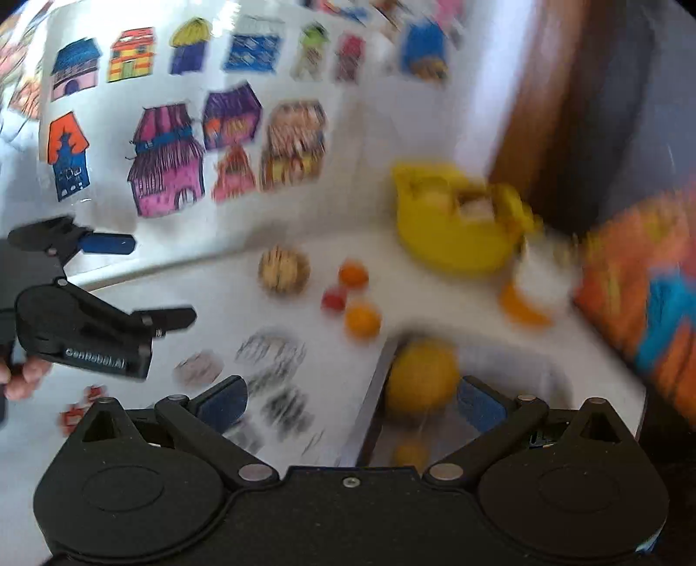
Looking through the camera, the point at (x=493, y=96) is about 414 millimeters away.
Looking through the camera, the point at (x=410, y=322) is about 344 millimeters away.
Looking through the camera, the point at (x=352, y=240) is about 447 millimeters away.
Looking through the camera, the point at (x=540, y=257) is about 320 millimeters away.
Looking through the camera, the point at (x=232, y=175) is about 300 millimeters away.
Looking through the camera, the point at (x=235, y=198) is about 319 millimeters away.
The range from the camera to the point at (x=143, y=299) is 282 millimeters.
